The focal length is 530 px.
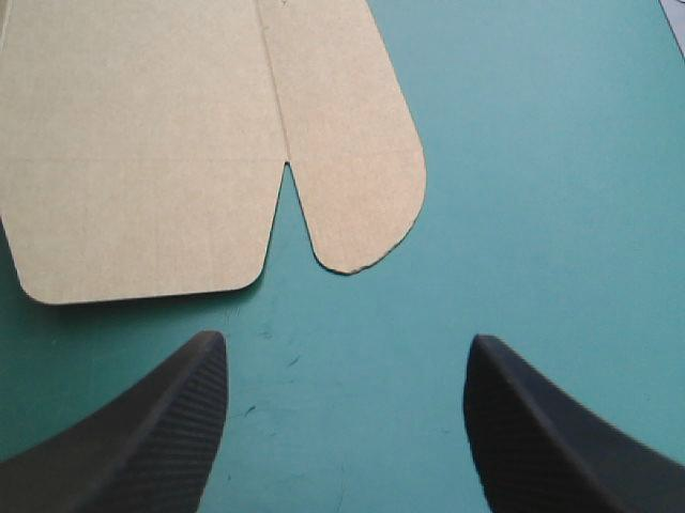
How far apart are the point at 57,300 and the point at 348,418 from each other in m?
0.159

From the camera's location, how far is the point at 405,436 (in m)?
0.272

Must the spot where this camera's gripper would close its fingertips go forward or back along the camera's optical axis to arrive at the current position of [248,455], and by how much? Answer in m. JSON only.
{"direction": "forward", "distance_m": 0.137}

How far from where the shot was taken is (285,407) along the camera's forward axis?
0.273 metres

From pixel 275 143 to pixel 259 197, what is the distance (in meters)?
0.050

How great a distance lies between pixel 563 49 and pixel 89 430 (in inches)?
19.64

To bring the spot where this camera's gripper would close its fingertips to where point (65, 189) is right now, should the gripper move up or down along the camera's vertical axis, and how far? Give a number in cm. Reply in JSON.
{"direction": "up", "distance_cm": 5.6}

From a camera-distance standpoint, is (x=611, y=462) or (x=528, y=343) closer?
(x=611, y=462)

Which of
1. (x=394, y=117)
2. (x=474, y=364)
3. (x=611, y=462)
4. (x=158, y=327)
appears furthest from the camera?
(x=394, y=117)

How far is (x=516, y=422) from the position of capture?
9.2 cm

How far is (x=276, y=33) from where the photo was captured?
43.8 cm

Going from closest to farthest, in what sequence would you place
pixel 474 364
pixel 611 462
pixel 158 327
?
pixel 611 462 < pixel 474 364 < pixel 158 327

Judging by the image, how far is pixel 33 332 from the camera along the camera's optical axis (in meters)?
0.277

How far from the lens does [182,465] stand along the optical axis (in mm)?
93

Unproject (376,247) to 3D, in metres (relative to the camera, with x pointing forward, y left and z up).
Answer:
(0.331, -0.022, -0.010)

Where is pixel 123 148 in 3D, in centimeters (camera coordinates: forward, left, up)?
(33.6, 13.7, 5.3)

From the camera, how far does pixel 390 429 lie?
27.3cm

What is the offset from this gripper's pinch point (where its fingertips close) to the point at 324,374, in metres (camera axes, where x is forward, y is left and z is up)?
(0.163, 0.010, -0.045)

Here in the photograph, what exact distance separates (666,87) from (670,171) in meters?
0.104

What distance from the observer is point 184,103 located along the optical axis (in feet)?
1.218

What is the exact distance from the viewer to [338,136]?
1.248 feet

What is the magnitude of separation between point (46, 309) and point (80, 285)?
0.028m

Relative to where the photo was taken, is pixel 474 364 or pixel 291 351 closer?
pixel 474 364

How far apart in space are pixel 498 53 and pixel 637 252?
20.8 cm

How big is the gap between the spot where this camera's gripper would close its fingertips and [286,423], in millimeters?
163

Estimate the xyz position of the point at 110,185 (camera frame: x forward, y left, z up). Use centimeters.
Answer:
(31.7, 13.7, 2.8)

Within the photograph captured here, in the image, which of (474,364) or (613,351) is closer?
(474,364)
